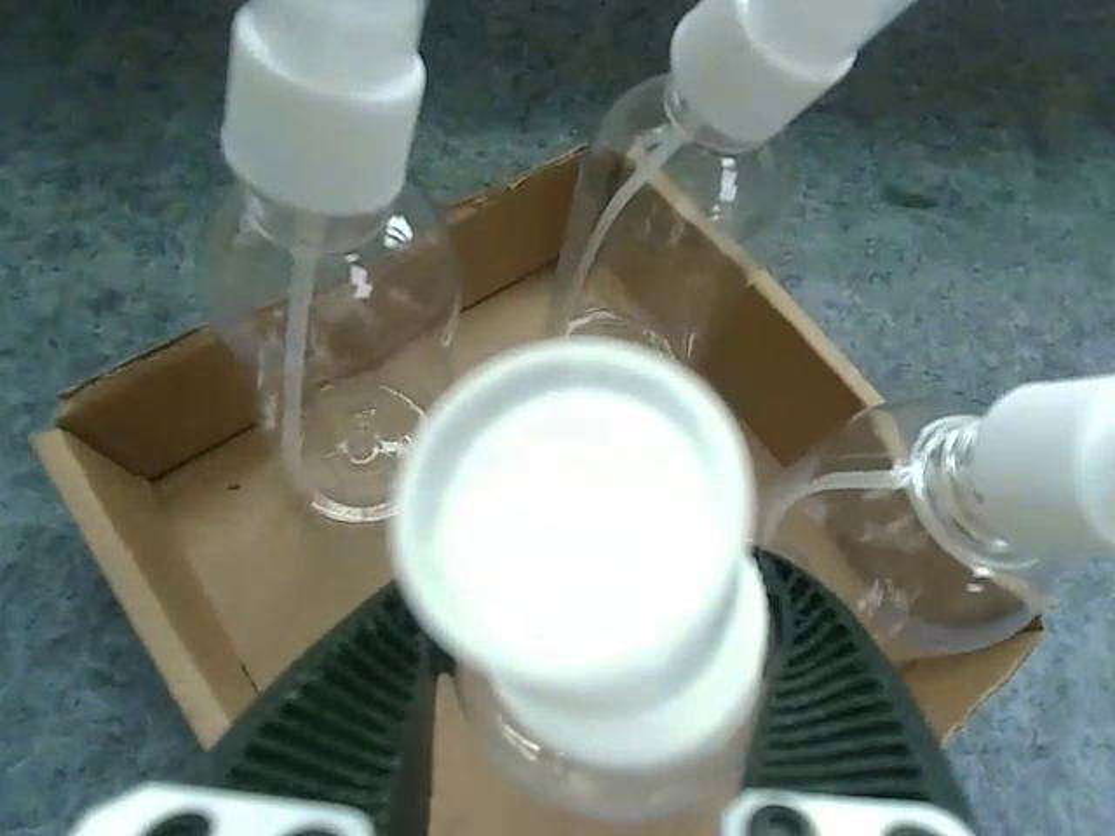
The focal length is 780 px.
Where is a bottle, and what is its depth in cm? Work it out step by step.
Pixel: (331, 288)
Endpoints: (209, 261), (455, 261)
Apparent span = 455 - 209 = 246 px
Real span: about 3.6 cm
Depth = focal length * real span / apparent span = 780 * 3.6 / 246 = 11.4 cm
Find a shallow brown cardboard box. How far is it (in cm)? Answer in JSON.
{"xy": [230, 582], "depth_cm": 18.2}
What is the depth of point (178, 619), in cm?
14.6
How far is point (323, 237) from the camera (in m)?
0.10
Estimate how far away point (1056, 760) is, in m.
0.20
